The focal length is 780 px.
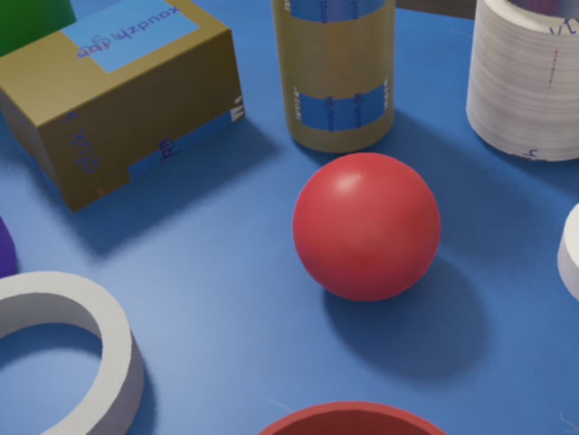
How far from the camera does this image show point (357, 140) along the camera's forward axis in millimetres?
424

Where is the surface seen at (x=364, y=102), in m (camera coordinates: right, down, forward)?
(0.039, -0.060, 0.407)

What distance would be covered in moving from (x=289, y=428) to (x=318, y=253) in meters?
0.109

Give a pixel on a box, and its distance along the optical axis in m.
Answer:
(119, 94), 0.399 m

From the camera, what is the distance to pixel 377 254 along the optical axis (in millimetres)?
323

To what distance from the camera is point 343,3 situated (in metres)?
0.361

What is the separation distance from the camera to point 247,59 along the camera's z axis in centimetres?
50.5

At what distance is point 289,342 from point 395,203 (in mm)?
83

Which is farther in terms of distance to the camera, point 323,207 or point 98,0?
point 98,0

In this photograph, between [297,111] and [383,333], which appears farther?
[297,111]

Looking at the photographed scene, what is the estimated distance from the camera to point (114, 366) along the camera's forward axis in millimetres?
327

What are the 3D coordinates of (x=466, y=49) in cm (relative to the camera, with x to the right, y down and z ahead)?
(11.2, -10.6, 49.2)

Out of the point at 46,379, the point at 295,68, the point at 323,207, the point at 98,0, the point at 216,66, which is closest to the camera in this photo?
the point at 323,207

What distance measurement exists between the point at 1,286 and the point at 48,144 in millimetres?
74

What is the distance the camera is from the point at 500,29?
373 millimetres

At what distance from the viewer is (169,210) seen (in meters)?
0.419

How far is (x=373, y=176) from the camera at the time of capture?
1.080 feet

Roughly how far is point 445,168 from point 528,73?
70mm
